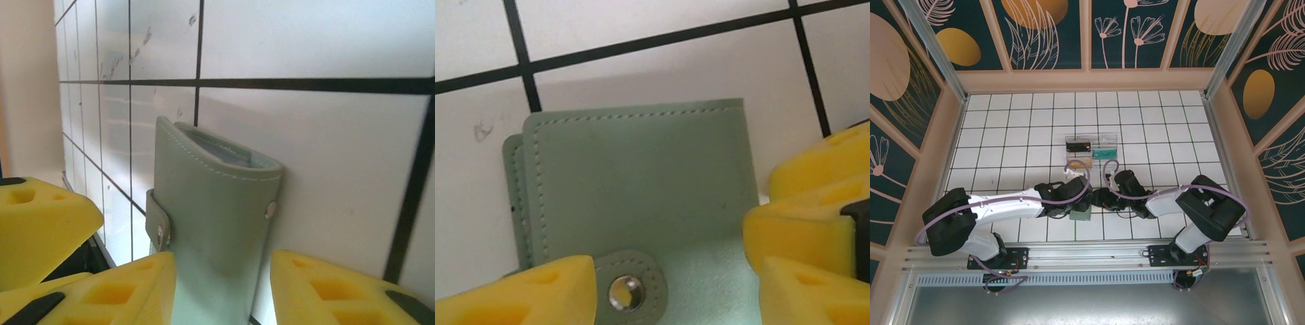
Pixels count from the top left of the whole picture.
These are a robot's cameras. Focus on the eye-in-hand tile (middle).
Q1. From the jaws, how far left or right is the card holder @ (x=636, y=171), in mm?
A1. 12mm left

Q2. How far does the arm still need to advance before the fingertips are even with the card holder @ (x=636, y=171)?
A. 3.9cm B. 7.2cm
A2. A. 3.9cm

